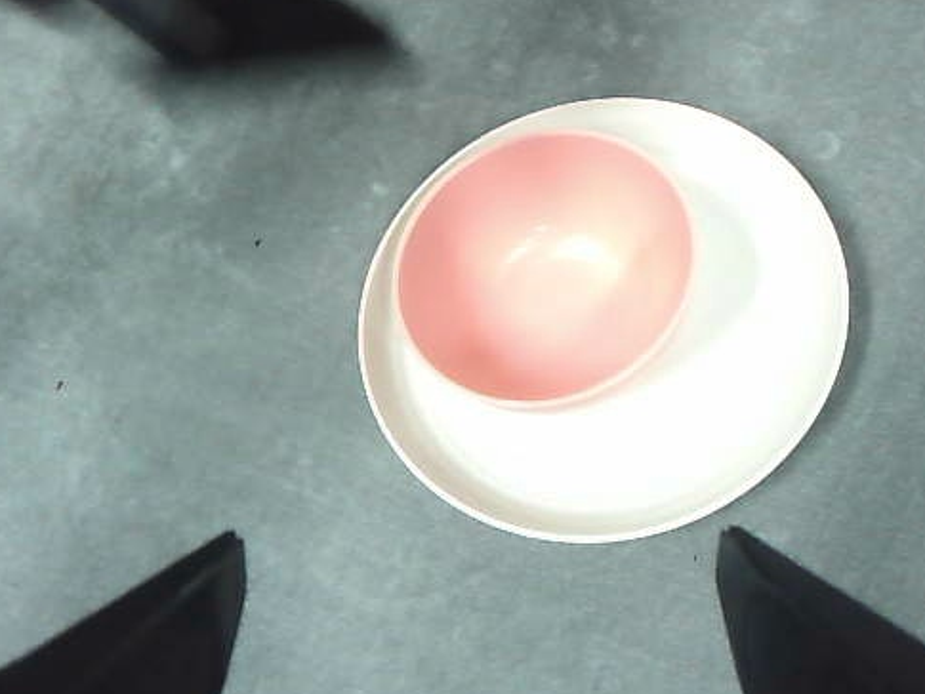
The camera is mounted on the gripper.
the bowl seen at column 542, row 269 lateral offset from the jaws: right by 3 cm
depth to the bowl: 40 cm
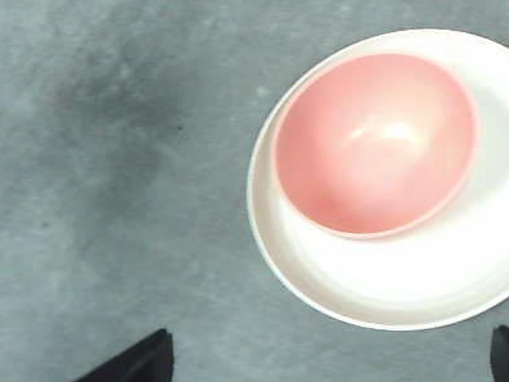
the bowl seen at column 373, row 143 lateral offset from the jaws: right by 3 cm
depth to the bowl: 40 cm
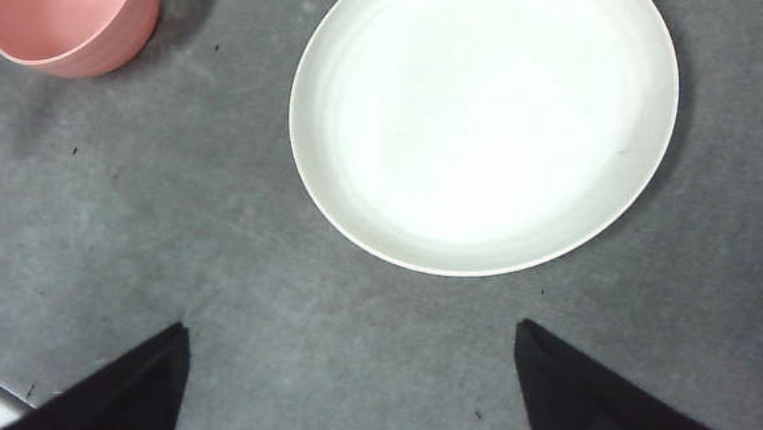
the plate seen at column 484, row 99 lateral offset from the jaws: right by 7 cm
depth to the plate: 34 cm
